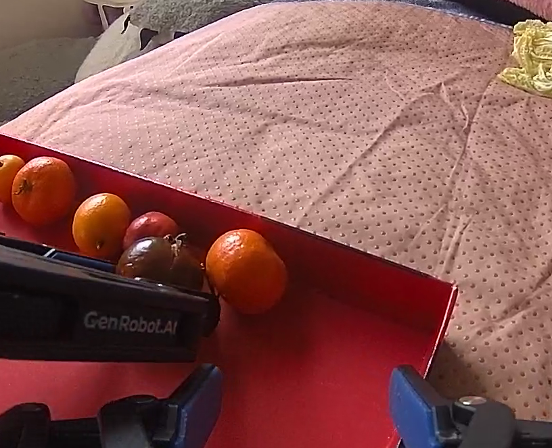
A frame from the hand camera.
Weighing the surface at (328, 88) against the surface at (121, 10) for camera distance, the nearer is the surface at (328, 88).
Between the surface at (22, 440) and the surface at (267, 75), the greater distance from the camera belongs to the surface at (267, 75).
Relative to the camera, the surface at (293, 439) sits at a depth of 18.4 cm.
The distance of the surface at (293, 439) from the surface at (79, 344) is about 10.8 cm.
Checking the surface at (369, 301) against the surface at (79, 344), the one with less depth is the surface at (79, 344).
